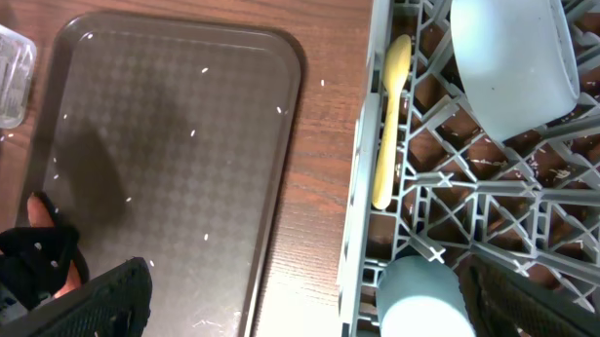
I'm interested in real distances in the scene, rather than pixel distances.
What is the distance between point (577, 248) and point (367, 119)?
21.9cm

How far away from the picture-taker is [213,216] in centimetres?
33.5

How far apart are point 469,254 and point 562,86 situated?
0.156m

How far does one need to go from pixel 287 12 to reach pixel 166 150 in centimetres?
20.0

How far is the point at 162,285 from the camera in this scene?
341mm

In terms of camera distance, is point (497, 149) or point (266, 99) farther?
point (266, 99)

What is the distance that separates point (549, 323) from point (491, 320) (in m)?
0.022

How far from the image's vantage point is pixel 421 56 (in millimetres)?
293

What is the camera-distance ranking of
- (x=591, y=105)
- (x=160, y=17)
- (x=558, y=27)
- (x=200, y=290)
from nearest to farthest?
(x=558, y=27) → (x=591, y=105) → (x=200, y=290) → (x=160, y=17)

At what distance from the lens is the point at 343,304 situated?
0.702 feet

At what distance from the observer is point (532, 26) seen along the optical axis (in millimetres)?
180

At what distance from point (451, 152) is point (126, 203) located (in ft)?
1.121

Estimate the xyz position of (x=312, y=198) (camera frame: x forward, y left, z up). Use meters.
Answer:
(0.322, -0.013, -0.030)

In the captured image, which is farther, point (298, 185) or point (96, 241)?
point (96, 241)

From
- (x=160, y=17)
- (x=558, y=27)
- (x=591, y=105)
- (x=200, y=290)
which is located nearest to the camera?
(x=558, y=27)

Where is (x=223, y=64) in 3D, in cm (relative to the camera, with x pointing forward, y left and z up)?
(34.3, 8.3, 11.3)

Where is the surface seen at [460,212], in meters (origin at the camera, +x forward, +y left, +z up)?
(0.283, -0.145, -0.040)

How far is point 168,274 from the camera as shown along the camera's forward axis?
1.117ft

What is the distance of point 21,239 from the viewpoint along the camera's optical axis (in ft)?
0.922

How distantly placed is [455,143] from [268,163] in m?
0.181

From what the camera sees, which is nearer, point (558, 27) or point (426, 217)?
point (558, 27)

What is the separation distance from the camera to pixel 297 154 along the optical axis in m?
0.327

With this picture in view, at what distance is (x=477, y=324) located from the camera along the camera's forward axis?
0.288ft
